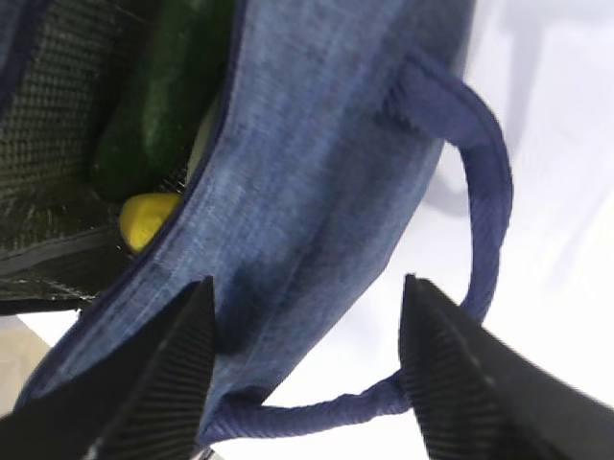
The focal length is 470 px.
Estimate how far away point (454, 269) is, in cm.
26.4
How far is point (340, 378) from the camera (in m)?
0.306
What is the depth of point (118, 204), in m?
0.227
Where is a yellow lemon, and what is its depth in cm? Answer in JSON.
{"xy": [146, 211], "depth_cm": 21.3}
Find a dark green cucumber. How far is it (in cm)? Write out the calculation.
Pixel: (146, 143)
Edges: (130, 82), (202, 115)
Apparent size = sqrt((202 - 130)^2 + (115 - 82)^2) = 79 px
Actual size ≈ 3.2 cm
Depth = focal length * actual size / apparent size = 470 * 3.2 / 79 = 19.0 cm
